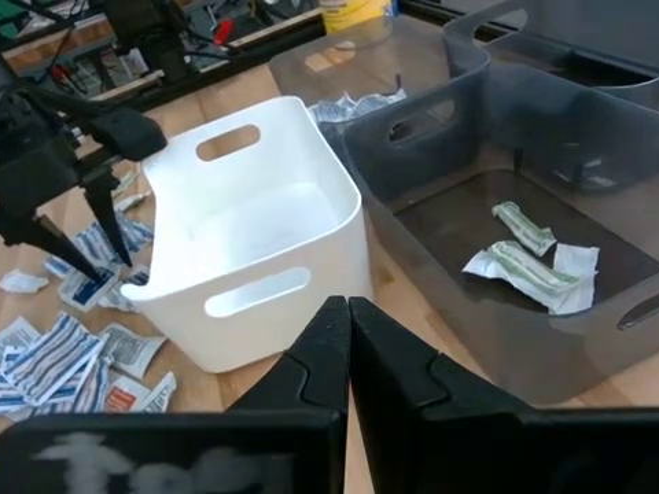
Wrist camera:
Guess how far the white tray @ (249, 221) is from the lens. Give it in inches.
Approximately 15.3 inches.
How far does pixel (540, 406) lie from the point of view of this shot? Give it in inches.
Approximately 8.7 inches.
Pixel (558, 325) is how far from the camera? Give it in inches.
Approximately 6.9 inches.
